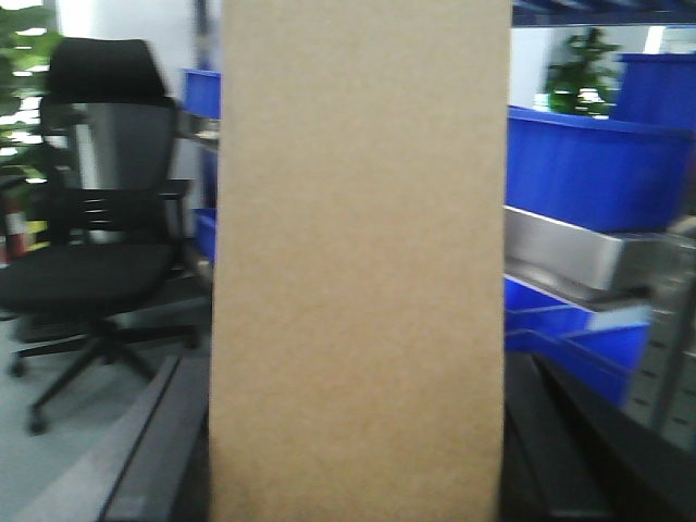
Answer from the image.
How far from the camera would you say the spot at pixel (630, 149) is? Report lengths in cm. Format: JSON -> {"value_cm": 81.4}
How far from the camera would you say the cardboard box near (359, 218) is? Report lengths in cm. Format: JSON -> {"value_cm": 8.4}
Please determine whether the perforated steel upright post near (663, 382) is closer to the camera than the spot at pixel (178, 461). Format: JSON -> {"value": false}
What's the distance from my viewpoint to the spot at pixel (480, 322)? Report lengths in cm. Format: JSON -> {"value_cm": 8.6}
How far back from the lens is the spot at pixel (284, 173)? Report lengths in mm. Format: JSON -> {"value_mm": 83}
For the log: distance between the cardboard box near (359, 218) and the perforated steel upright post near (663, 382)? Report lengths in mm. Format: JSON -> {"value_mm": 801}
